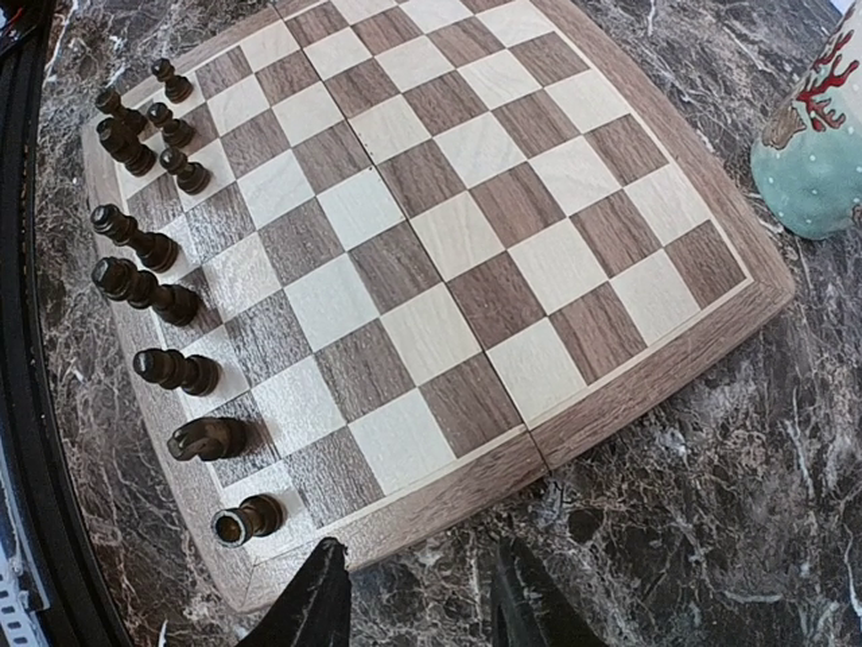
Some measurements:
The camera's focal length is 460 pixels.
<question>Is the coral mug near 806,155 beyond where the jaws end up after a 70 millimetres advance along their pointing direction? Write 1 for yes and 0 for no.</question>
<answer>1</answer>
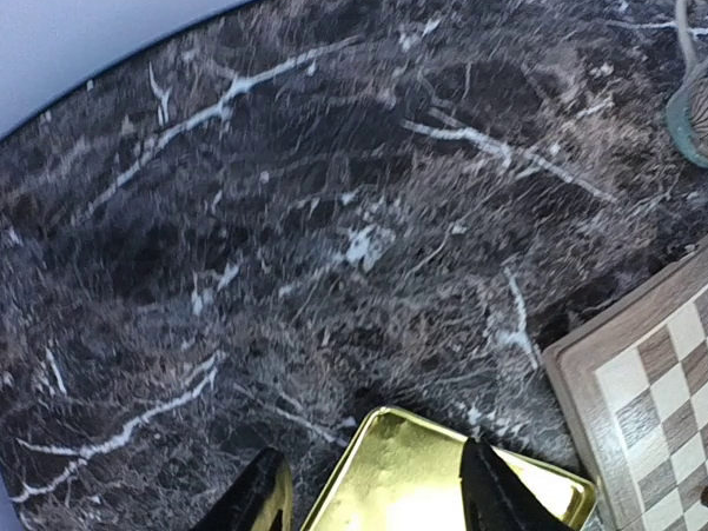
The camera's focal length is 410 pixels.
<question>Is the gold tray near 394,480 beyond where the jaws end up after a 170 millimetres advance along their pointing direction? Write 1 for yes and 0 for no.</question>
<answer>0</answer>
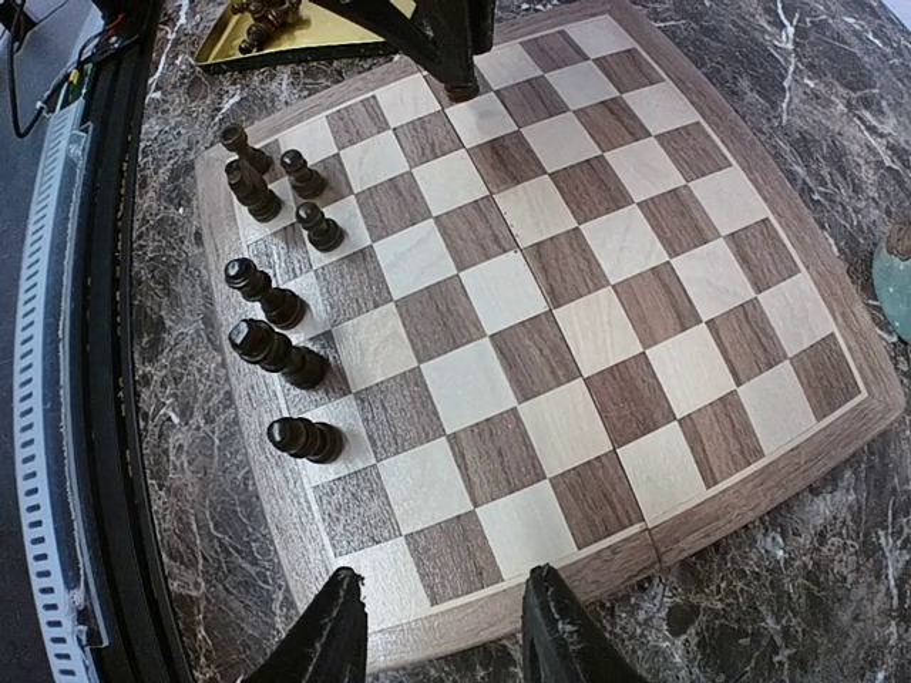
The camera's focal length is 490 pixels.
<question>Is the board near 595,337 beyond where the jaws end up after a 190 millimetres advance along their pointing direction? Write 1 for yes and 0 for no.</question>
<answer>0</answer>
